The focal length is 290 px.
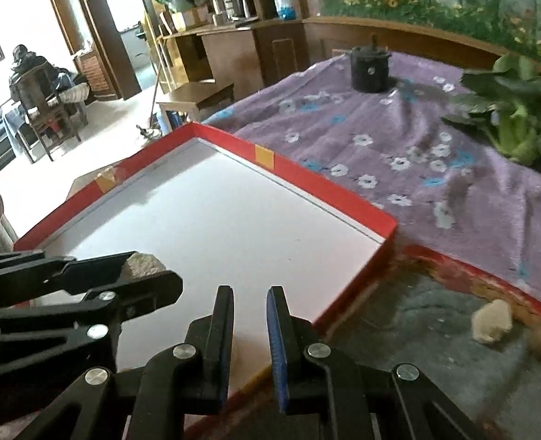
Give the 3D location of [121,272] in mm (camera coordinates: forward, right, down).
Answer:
(151, -87, 31)

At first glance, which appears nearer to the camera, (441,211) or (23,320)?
(23,320)

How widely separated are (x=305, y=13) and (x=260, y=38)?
258 mm

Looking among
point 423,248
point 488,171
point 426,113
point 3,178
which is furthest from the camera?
point 3,178

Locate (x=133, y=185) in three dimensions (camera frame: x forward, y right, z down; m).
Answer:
(0.293, -0.152, -0.039)

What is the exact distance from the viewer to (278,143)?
0.315 metres

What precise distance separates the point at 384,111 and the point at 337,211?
0.202 meters

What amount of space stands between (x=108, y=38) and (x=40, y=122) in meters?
1.396

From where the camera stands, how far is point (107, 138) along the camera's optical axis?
231.8 cm

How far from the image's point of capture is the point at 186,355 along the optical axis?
0.240 ft

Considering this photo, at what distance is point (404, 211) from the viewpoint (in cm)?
21.6

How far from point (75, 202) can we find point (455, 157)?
411 mm

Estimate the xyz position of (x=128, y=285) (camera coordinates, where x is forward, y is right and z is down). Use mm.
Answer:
(119, -65, 30)

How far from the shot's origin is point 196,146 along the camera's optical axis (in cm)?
32.6

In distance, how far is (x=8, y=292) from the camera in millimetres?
98

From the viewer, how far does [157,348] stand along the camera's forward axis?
0.531 ft

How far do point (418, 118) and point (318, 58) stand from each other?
1161 mm

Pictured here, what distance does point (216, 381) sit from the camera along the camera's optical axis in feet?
0.228

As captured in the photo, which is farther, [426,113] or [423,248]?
[426,113]

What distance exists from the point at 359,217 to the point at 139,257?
0.502 ft

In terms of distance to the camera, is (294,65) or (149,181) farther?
(294,65)

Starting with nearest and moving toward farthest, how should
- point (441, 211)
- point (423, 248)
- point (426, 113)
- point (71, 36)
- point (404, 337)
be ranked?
point (404, 337) → point (423, 248) → point (441, 211) → point (426, 113) → point (71, 36)

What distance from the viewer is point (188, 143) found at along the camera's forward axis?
32.9 cm
